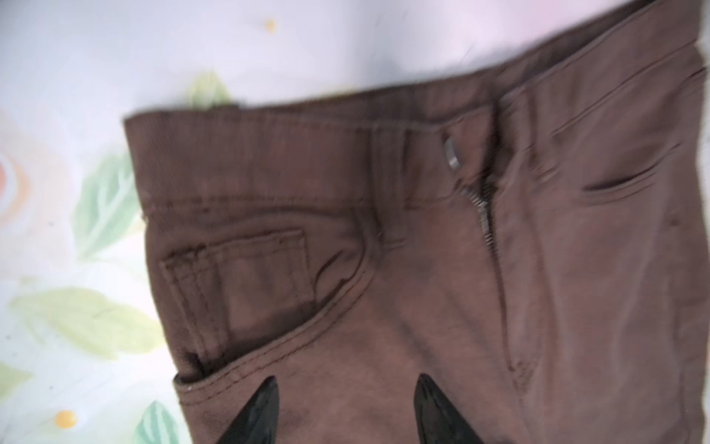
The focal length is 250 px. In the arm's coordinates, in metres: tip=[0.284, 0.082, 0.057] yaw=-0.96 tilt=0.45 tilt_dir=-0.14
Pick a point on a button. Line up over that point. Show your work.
Button: pixel (452, 154)
Where the gripper would land: (318, 329)
Offset right in the image: about 0.080 m
Offset up in the image: about 0.089 m
Image right, in the arm's axes = (cos(yaw), sin(yaw)) = (cos(-0.96), sin(-0.96)) = (0.574, -0.819)
Image up, in the arm's axes = (-sin(yaw), cos(yaw)) = (0.819, 0.574)
Move = offset right * image right + offset up * image up = 0.080 * (0.574, -0.819) + 0.089 * (0.819, 0.574) = (0.119, -0.014) m
Target = tip + move = (0.284, 0.082) + (0.119, -0.014) = (0.403, 0.068) m
Length of the move = sqrt(0.119^2 + (-0.014)^2) = 0.120 m
Lined up already (within 0.02 m)? 0.120 >= 0.02, so no
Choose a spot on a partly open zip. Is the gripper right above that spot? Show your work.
Partly open zip: pixel (485, 215)
Where the gripper would land: (318, 329)
Offset right in the image: about 0.106 m
Offset up in the image: about 0.057 m
Image right, in the arm's axes = (cos(yaw), sin(yaw)) = (cos(-0.96), sin(-0.96)) = (0.574, -0.819)
Image up, in the arm's axes = (-sin(yaw), cos(yaw)) = (0.819, 0.574)
Move = offset right * image right + offset up * image up = 0.106 * (0.574, -0.819) + 0.057 * (0.819, 0.574) = (0.108, -0.054) m
Target = tip + move = (0.284, 0.082) + (0.108, -0.054) = (0.392, 0.028) m
Length of the move = sqrt(0.108^2 + (-0.054)^2) = 0.121 m
Lined up (within 0.02 m)? 0.121 >= 0.02, so no
